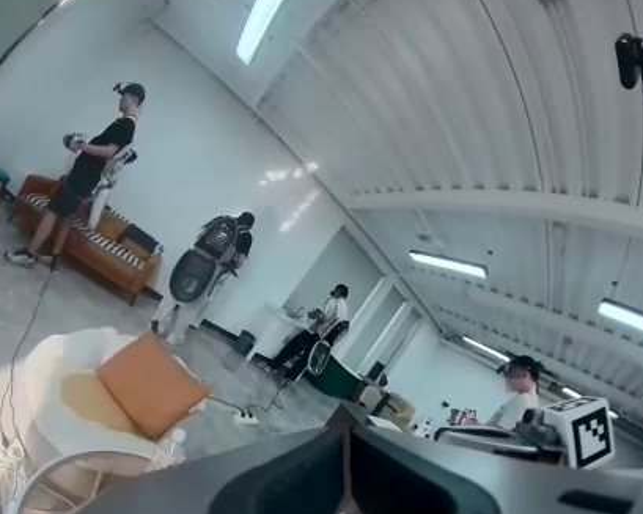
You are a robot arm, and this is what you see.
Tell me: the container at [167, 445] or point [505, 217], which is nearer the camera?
I'd say the container at [167, 445].
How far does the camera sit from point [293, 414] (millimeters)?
2263 millimeters or so.
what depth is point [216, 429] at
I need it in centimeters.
Its depth is about 136.0 centimeters.
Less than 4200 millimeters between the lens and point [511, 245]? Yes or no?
yes
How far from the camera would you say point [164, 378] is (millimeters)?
Somewhere near 1010 millimeters.
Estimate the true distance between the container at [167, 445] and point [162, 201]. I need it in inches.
The distance is about 121.4 inches.
